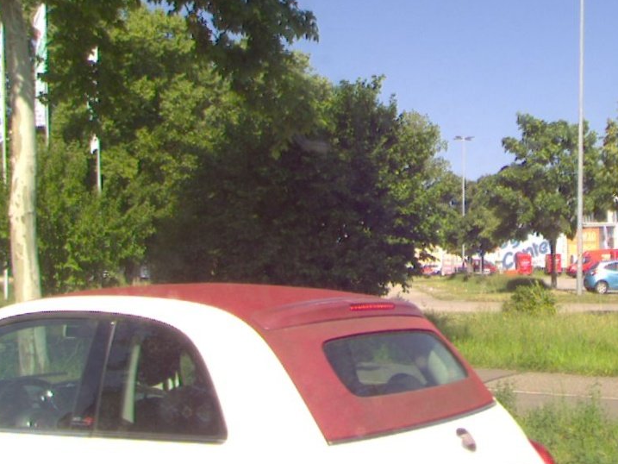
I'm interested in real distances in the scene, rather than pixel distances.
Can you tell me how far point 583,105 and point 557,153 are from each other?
3.12 m

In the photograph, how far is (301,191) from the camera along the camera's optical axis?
16444mm

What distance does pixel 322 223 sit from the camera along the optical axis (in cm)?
1679

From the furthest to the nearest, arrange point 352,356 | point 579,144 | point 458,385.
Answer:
1. point 579,144
2. point 458,385
3. point 352,356

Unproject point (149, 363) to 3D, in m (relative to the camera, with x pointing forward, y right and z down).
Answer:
(2.78, -0.51, 0.41)

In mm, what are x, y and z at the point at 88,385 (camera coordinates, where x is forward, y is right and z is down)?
(3097, -783, 528)

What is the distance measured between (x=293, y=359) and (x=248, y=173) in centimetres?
1378

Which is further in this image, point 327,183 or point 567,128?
point 567,128

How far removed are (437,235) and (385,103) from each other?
2.77 metres

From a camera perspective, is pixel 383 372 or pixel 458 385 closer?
pixel 383 372

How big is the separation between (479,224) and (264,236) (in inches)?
1569

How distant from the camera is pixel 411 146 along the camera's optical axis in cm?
1752

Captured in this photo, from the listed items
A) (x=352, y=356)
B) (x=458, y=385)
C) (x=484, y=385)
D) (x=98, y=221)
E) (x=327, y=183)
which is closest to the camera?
(x=352, y=356)

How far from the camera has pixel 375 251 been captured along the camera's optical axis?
56.0ft

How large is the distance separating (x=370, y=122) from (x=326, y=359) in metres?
15.1

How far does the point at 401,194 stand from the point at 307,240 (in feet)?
6.85

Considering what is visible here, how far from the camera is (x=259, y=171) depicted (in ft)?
52.1

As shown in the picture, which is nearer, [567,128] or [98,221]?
[98,221]

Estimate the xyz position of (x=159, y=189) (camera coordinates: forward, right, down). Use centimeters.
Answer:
(2956, -504, -139)

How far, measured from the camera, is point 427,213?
16.6 metres

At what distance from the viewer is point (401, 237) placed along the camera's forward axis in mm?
16926

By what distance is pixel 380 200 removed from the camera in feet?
59.0

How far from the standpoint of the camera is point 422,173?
1801 cm
